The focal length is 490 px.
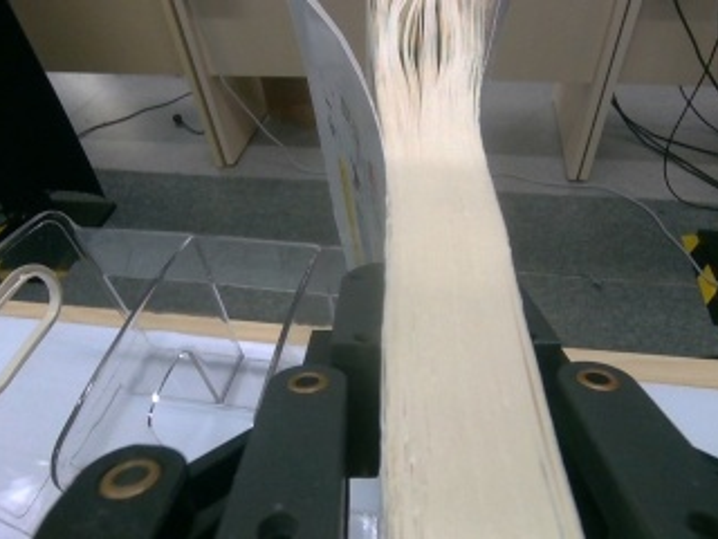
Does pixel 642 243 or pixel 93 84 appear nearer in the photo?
pixel 642 243

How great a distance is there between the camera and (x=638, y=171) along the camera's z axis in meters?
1.553

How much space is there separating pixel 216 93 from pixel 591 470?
1694 millimetres

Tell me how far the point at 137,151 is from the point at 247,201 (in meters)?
0.569

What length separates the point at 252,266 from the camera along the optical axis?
29.0 centimetres

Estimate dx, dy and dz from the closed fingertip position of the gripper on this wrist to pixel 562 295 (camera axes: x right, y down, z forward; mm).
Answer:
(511, 60, 1124)

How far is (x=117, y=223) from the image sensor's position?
1550 mm

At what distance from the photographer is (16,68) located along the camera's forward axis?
116.4cm

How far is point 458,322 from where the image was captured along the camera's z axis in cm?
7.6

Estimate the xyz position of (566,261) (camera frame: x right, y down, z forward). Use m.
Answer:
(0.571, -0.021, 1.313)

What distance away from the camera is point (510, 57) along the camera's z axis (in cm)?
130.5

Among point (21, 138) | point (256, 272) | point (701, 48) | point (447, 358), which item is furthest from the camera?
point (21, 138)

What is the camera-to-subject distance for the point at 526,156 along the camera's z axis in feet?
5.445

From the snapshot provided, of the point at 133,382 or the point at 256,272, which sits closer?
the point at 256,272

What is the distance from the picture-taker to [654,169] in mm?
1552

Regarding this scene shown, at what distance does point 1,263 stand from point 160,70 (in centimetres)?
145.7

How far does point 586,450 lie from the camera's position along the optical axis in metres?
0.061

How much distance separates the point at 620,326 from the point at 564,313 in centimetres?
13.3

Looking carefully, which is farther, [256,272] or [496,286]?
[256,272]

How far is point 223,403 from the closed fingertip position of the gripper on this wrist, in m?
0.276

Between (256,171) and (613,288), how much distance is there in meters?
1.171

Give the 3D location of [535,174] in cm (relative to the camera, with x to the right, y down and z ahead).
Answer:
(58.3, -31.5, 158.4)

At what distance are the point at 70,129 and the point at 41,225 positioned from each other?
119.2 centimetres

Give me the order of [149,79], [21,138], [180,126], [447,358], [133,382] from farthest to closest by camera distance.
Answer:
[149,79] → [180,126] → [21,138] → [133,382] → [447,358]

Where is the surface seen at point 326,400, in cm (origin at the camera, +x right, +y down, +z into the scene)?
(-0.4, 1.8, 6.9)

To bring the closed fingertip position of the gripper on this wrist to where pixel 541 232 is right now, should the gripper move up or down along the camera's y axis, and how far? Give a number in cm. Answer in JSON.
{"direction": "up", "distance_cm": 11.4}

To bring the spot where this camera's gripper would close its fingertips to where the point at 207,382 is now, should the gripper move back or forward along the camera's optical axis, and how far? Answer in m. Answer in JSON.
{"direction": "forward", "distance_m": 0.214}
